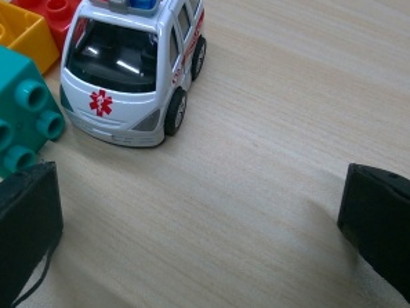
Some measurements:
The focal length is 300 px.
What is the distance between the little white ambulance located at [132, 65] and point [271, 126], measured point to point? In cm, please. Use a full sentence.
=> The distance separating the little white ambulance located at [132, 65] and point [271, 126] is roughly 5.8 centimeters.
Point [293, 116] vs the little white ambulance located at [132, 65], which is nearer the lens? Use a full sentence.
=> In this photo, of point [293, 116] and the little white ambulance located at [132, 65], the one closer to the camera is the little white ambulance located at [132, 65].
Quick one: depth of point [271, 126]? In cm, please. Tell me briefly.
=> Point [271, 126] lies at roughly 11.9 centimeters from the camera.
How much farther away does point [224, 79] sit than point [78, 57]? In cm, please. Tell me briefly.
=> The extra depth of point [224, 79] over point [78, 57] is 3.6 centimeters.
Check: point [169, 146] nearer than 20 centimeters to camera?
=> Yes
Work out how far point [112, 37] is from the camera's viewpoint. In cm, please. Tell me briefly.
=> In camera coordinates, point [112, 37] has a depth of 9.1 centimeters.
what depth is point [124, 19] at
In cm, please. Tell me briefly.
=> Point [124, 19] sits 8.6 centimeters from the camera.
